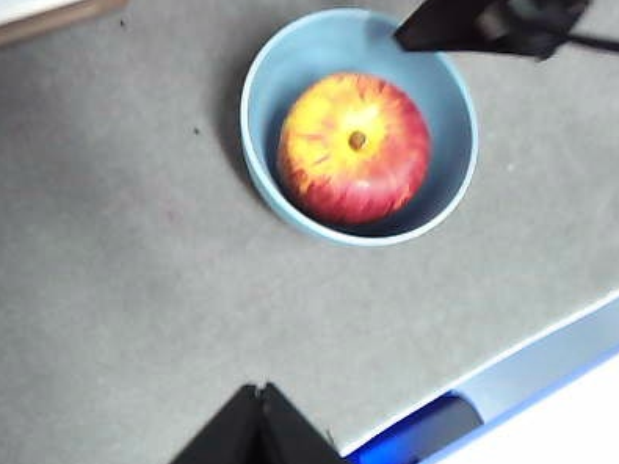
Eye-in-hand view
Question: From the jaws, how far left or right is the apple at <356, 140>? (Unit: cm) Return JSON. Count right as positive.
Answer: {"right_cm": 4.5}

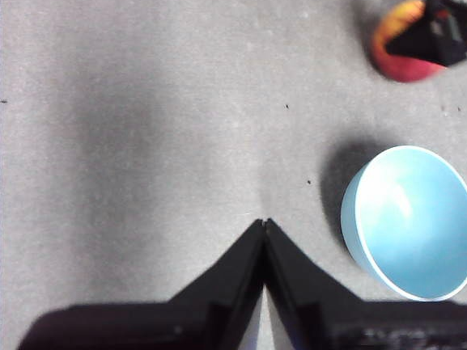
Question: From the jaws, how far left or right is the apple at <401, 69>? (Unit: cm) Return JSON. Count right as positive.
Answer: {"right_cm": 13.5}

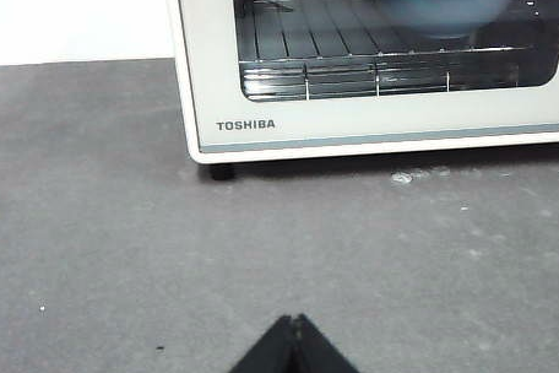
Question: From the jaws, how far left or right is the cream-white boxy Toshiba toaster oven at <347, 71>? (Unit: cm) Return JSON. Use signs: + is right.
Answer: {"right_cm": 3.7}

